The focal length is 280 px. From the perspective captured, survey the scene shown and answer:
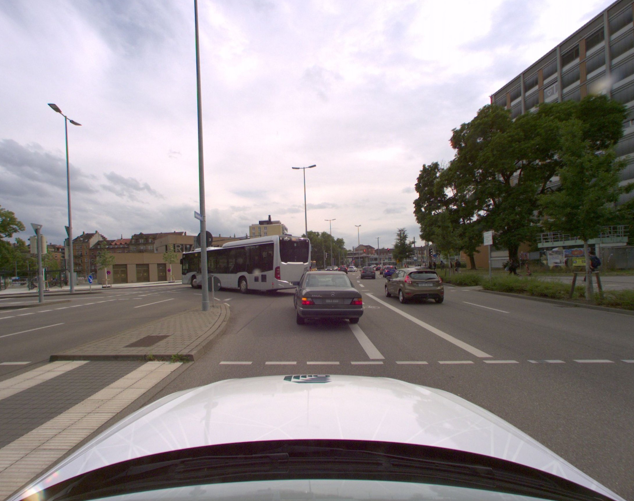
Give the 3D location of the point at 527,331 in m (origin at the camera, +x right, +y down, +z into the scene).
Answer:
(4.64, 1.80, 6.44)

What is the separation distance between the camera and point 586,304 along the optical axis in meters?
9.98

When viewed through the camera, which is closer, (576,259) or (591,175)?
(591,175)

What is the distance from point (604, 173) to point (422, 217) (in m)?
32.1

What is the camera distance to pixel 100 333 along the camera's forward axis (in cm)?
639

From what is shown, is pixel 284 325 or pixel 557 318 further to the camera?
pixel 557 318

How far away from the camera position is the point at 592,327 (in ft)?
22.5

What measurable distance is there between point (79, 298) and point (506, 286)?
77.7ft

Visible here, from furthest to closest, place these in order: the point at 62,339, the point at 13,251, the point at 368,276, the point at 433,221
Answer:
the point at 13,251
the point at 433,221
the point at 368,276
the point at 62,339

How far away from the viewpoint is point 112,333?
594 centimetres

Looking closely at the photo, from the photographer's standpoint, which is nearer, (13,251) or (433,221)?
(433,221)

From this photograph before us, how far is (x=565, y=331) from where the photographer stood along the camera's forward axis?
646cm

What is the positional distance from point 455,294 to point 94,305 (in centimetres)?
1727

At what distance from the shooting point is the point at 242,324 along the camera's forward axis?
7401 millimetres

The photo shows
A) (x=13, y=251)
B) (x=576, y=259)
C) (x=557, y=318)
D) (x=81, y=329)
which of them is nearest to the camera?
(x=81, y=329)

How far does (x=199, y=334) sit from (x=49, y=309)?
10.0 metres

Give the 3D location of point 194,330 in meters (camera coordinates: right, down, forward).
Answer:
(-2.76, 1.78, 6.10)

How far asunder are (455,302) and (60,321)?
547 inches

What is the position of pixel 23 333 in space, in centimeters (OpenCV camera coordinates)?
(-722, 202, 646)

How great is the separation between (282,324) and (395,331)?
2919 mm

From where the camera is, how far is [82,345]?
4953mm

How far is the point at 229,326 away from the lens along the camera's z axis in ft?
23.7

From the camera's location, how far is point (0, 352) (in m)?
4.93
